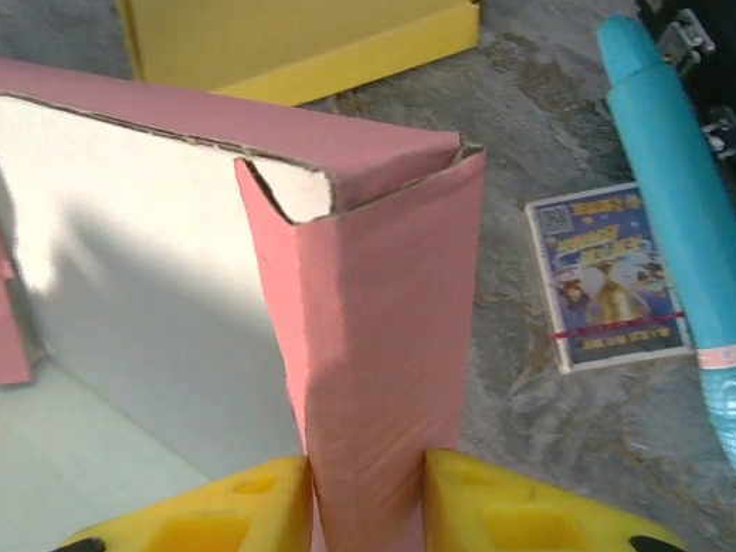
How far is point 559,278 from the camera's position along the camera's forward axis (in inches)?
10.91

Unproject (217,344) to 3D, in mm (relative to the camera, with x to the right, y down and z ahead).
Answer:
(-41, 19, 152)

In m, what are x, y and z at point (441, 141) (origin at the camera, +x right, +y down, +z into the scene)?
(0.010, -0.018, 0.072)

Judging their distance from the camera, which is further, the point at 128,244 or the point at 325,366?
the point at 128,244

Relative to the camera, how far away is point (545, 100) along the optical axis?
1.035ft

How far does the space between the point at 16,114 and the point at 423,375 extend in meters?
0.143

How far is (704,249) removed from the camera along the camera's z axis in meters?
0.248

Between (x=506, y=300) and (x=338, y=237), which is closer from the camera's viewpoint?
(x=338, y=237)

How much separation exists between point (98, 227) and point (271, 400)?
72 millimetres

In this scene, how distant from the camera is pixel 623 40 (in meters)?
0.268

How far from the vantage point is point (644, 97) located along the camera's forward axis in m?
0.260

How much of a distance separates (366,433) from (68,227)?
13.4cm

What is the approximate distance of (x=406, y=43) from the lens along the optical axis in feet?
1.015

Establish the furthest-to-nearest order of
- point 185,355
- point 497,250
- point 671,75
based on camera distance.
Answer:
point 497,250 → point 671,75 → point 185,355

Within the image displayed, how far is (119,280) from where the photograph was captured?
16.7cm

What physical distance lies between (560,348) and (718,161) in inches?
4.66

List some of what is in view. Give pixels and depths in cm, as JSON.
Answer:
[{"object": "white inner panel", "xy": [119, 256], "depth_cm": 16.1}, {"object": "small picture card pack", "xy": [610, 277], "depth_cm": 27.3}, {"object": "flat yellow box", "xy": [290, 2], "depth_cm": 31.3}, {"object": "teal cylinder", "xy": [699, 243], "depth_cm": 24.9}]

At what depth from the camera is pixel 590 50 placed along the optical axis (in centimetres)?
31.7
